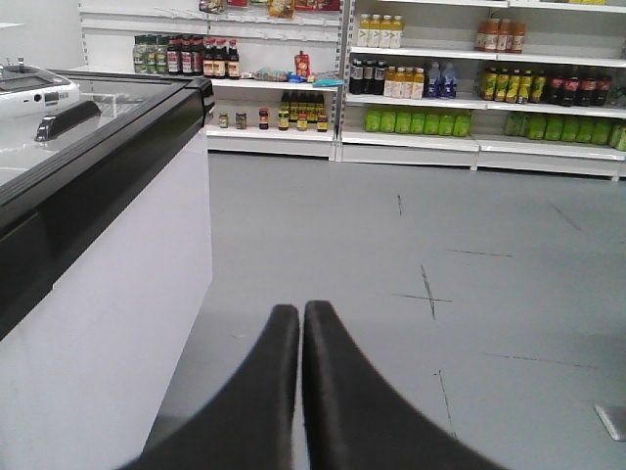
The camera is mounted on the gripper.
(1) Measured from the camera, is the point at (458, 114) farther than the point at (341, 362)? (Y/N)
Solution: Y.
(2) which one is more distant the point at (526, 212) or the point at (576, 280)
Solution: The point at (526, 212).
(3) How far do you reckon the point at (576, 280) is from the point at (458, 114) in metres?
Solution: Approx. 1.56 metres.
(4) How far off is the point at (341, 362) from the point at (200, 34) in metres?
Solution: Approx. 3.51 metres.
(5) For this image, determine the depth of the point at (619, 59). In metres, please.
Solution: Approx. 3.02 metres.
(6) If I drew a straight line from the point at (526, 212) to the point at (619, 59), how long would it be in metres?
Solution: Approx. 1.34 metres.
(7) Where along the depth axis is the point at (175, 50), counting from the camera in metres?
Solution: Approx. 3.13 metres.
